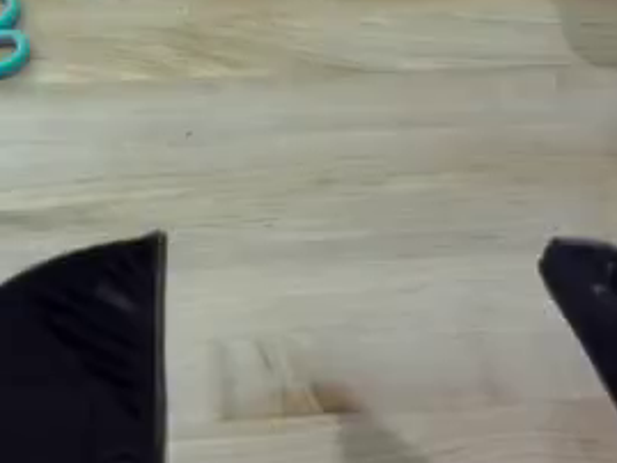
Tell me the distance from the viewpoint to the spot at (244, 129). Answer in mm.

Close to 549 millimetres.

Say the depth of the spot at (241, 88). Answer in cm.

56.1 centimetres from the camera.

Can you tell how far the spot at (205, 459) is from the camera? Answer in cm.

Its depth is about 46.3 centimetres.

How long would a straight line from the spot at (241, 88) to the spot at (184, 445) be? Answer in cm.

They're about 23.8 centimetres apart.

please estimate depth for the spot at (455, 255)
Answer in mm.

Depth: 539 millimetres.

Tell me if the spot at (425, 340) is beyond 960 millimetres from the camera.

no

